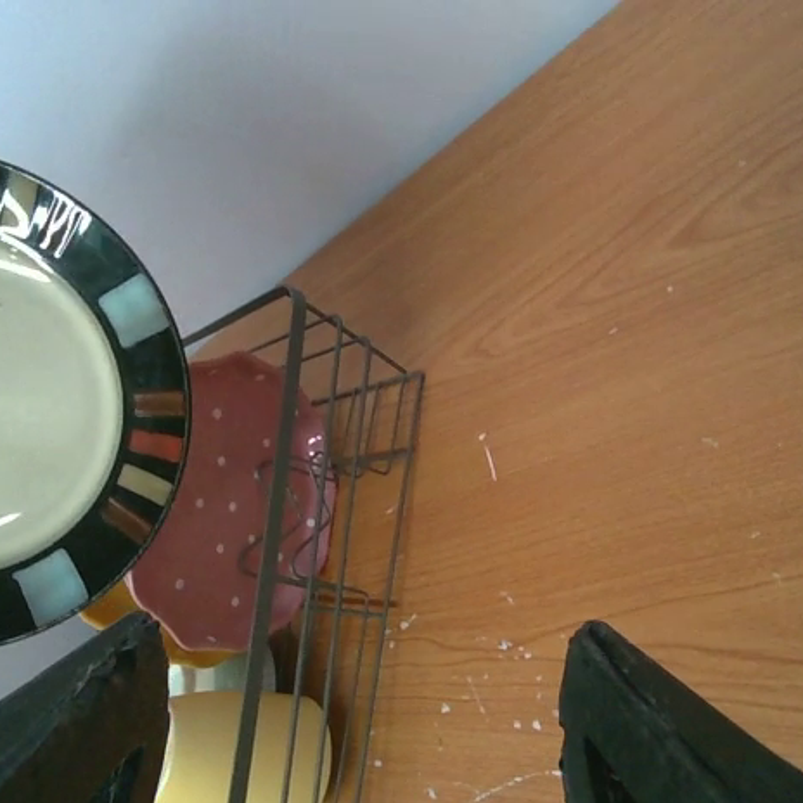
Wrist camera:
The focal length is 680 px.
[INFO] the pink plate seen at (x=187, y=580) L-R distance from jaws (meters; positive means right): -0.11
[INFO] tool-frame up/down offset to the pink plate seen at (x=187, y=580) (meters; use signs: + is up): -0.21
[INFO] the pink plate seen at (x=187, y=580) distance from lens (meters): 0.42
